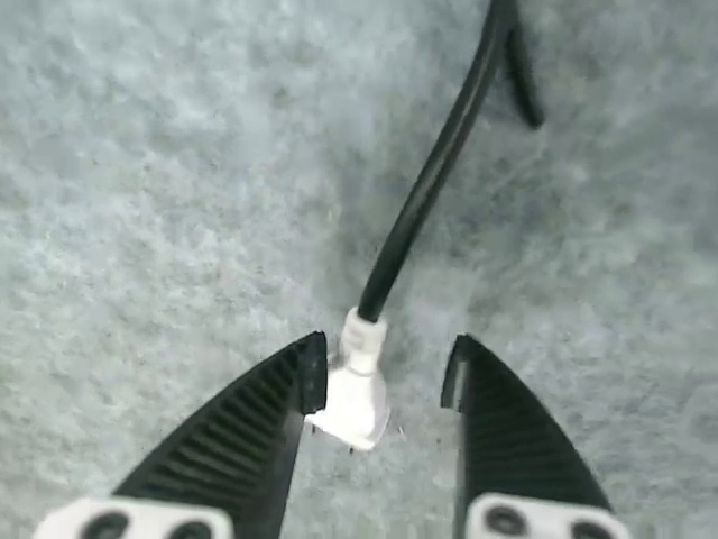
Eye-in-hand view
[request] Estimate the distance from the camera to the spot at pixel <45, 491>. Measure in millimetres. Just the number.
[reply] 171
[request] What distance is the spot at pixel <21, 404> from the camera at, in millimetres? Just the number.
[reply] 150
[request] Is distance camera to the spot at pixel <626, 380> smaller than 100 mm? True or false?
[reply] false
